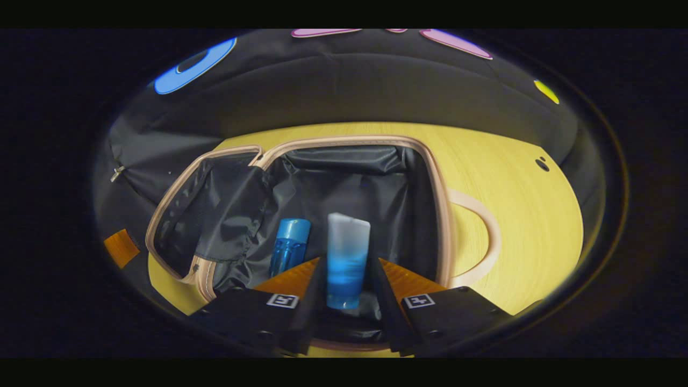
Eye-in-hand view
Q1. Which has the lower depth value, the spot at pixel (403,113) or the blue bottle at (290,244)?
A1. The blue bottle at (290,244).

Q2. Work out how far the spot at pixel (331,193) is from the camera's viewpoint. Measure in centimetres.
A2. 23.4 centimetres.

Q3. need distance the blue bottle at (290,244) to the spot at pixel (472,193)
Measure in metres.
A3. 0.270 metres.

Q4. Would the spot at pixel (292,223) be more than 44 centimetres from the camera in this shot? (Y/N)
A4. N.

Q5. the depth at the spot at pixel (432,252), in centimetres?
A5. 12.2 centimetres.

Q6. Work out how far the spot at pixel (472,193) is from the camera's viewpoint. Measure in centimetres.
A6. 21.1 centimetres.

